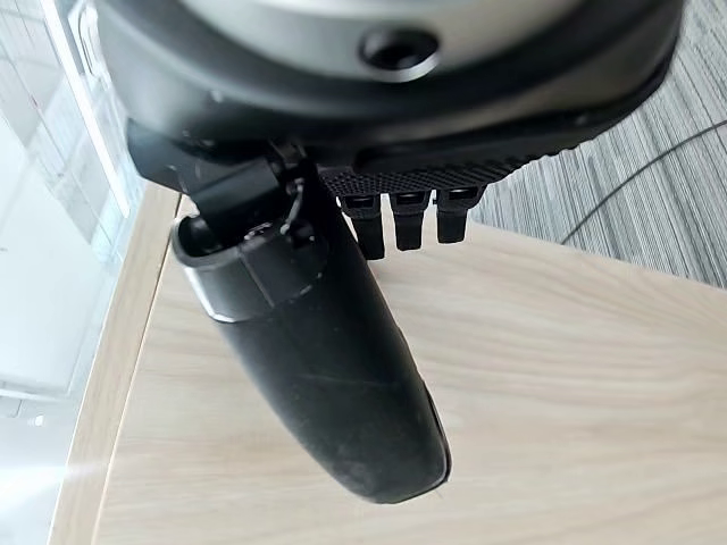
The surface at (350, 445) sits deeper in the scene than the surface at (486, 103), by 30 mm.
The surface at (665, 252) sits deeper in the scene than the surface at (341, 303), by 630 mm.
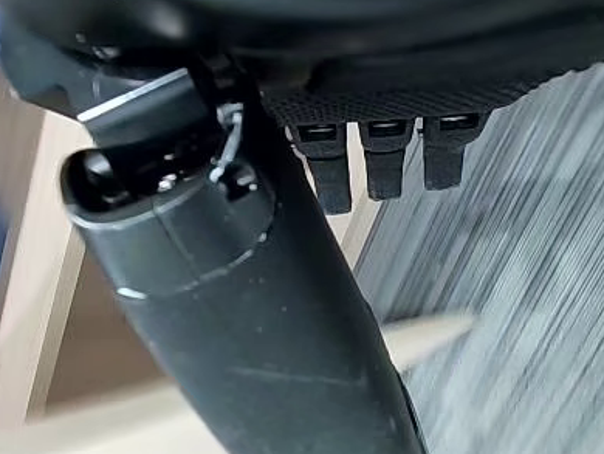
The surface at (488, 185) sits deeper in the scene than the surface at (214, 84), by 575 mm.
